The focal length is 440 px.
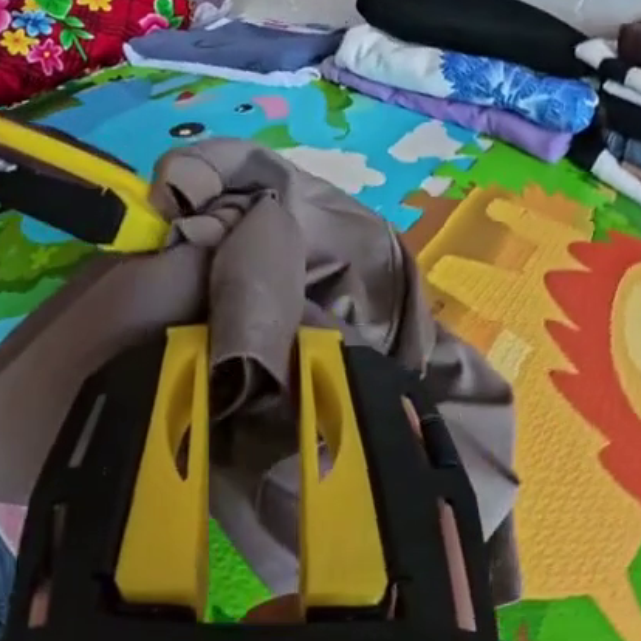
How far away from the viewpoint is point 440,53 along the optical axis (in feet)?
2.22

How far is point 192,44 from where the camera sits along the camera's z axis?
0.95m

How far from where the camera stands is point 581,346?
399mm

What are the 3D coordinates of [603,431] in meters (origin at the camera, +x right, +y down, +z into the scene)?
(0.248, 0.091, 0.333)

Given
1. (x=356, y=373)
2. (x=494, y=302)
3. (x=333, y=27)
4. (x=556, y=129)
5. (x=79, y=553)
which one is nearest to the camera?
(x=79, y=553)

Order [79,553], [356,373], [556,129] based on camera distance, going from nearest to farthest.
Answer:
1. [79,553]
2. [356,373]
3. [556,129]

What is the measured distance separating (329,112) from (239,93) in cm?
19.0

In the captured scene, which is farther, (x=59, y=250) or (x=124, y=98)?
(x=124, y=98)

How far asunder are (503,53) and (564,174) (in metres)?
0.22

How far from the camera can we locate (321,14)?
1.13 metres

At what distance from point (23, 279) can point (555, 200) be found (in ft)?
2.37

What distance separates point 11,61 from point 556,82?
1.08m

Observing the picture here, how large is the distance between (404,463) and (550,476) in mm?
294

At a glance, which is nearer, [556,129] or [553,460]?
[553,460]

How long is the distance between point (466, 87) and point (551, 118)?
0.491 ft

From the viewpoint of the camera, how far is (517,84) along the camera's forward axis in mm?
614

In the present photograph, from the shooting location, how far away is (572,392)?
1.182 ft

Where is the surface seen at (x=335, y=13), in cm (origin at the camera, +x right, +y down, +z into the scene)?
(7.3, -89.9, 111.2)

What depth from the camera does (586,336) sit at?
0.41 m

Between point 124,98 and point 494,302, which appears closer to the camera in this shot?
point 494,302

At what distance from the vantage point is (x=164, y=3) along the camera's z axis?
3.126ft

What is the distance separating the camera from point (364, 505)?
0.07 metres

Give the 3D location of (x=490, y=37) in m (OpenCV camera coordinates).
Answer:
(0.304, -0.475, 0.636)
